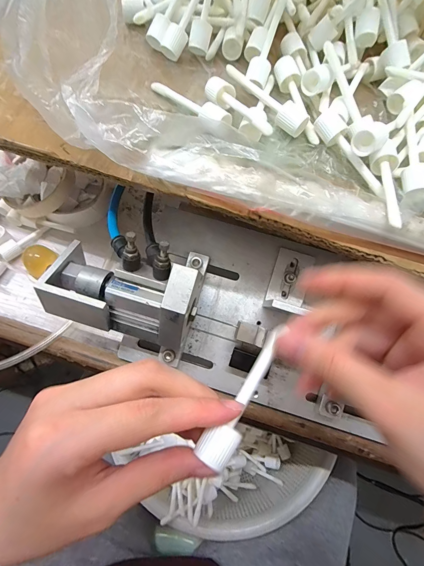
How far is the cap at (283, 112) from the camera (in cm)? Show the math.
Opposite edges: (225, 68), (306, 126)
Real size ≈ 7.6 cm
Size in the image = √((306 - 225)² + (126 - 68)²) = 100 px
Focal length ≈ 290 px
Distance = focal length · real size / size in the image = 290 · 7.6 / 100 = 22.0 cm
